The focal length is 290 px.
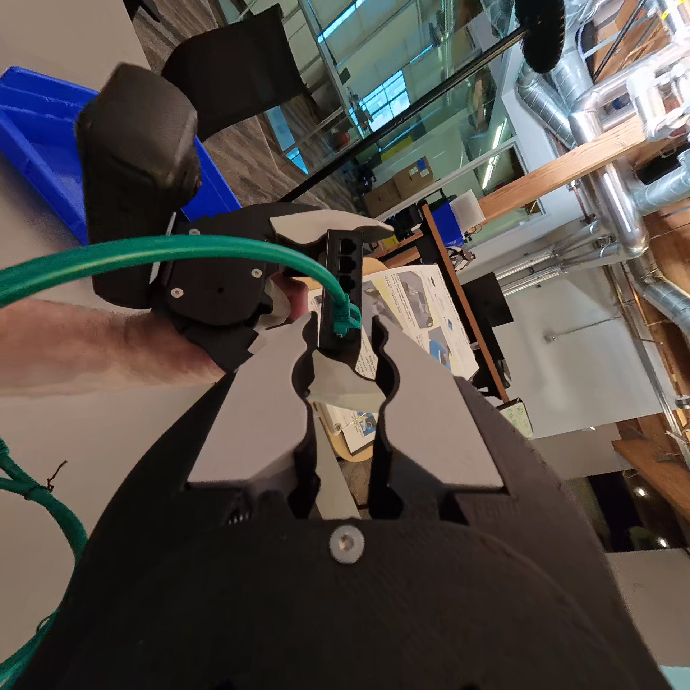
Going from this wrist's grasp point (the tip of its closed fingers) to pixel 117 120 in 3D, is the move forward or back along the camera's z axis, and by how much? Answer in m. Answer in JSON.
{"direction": "back", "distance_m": 0.069}

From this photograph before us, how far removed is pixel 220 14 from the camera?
10.913 ft

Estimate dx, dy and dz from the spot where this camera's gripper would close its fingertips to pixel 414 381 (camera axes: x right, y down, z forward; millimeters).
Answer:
(21, 26, -61)

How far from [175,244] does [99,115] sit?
0.048 meters

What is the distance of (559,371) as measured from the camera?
13.302 feet

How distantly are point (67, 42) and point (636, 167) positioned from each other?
13.033 ft

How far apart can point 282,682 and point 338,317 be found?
0.123 m

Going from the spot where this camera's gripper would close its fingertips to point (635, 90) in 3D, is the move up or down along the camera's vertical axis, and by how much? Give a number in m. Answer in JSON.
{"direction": "up", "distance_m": 1.576}

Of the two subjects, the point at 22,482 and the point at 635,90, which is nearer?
the point at 22,482

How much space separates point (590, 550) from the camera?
0.173ft

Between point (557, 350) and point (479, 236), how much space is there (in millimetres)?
1915

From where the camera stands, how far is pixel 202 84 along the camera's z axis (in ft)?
3.250

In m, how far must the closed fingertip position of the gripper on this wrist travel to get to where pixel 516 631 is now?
0.127

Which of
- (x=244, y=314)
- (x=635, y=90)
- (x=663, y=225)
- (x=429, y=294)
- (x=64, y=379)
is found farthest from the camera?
(x=663, y=225)

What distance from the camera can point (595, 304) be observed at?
3.802 m

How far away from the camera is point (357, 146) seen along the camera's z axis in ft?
5.399

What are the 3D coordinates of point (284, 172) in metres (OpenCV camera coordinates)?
(-0.685, -1.942, 3.257)

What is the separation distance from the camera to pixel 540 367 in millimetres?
4117

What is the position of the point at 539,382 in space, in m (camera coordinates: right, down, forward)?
(2.790, 0.532, 4.143)

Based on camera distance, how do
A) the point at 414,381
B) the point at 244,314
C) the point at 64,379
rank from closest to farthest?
the point at 414,381, the point at 244,314, the point at 64,379

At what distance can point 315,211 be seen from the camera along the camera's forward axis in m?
0.199

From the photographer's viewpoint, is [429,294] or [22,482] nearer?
[22,482]

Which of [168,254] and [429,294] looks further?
[429,294]

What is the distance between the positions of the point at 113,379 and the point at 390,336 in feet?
0.622

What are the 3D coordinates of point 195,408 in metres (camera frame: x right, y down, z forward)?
(-0.041, 0.018, 0.080)

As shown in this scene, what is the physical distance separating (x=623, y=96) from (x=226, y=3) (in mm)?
4440

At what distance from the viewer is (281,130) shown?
355.3cm
